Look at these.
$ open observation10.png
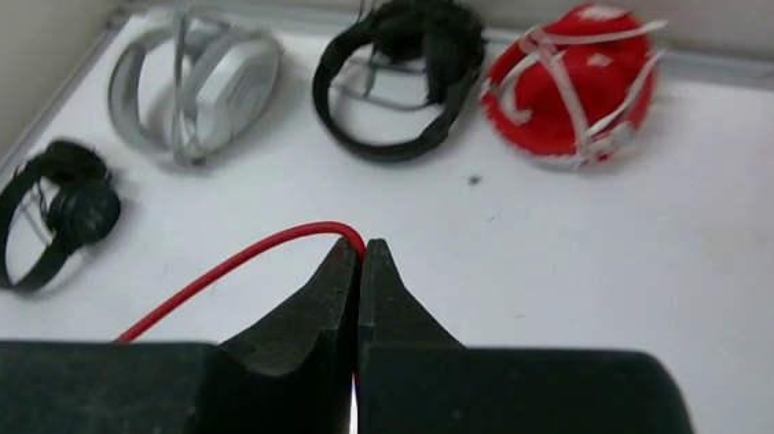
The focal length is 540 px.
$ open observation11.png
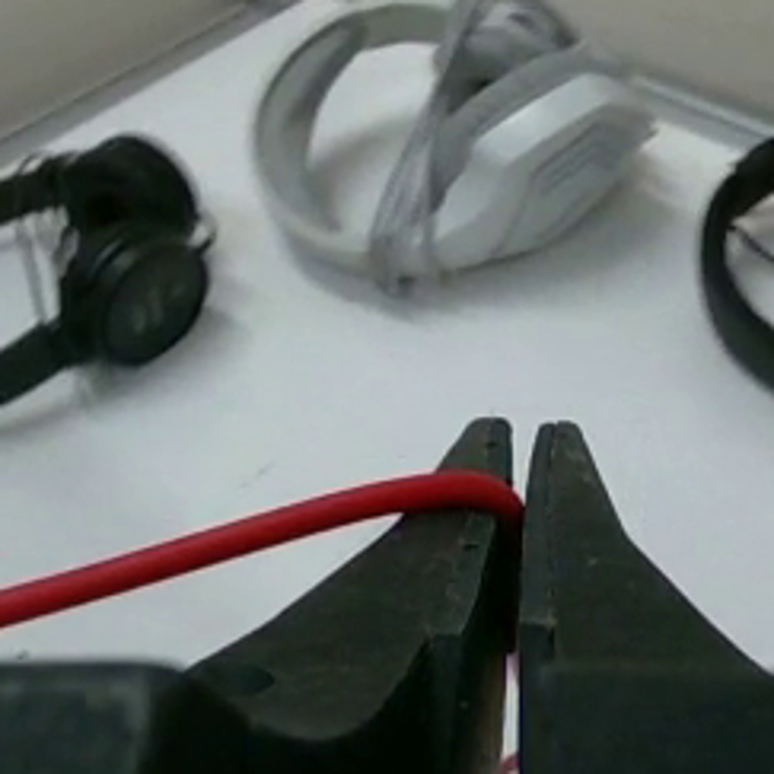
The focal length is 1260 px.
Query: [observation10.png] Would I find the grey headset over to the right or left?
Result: left
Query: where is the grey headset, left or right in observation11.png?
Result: right
